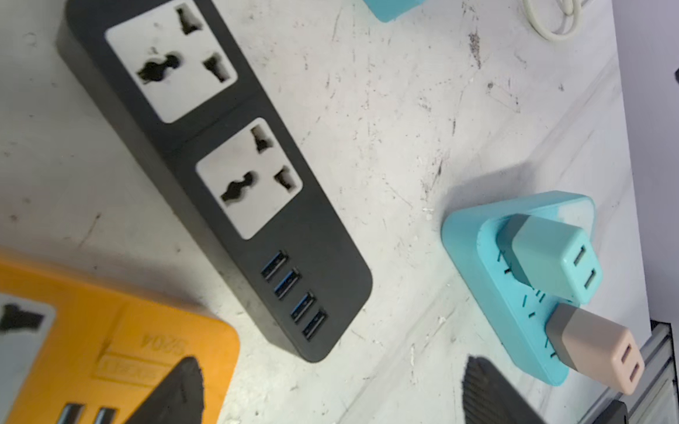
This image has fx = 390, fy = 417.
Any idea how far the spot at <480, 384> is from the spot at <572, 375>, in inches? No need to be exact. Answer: About 15 in, straight-line.
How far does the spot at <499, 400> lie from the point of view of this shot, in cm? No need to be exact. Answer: The spot at <499, 400> sits about 8 cm away.
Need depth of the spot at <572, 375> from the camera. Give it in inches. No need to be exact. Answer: Depth: 16 in.
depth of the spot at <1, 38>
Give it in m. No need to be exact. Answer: Looks like 0.13 m.
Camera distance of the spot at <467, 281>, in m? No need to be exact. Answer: 0.29 m from the camera.
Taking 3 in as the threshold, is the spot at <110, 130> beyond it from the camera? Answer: yes
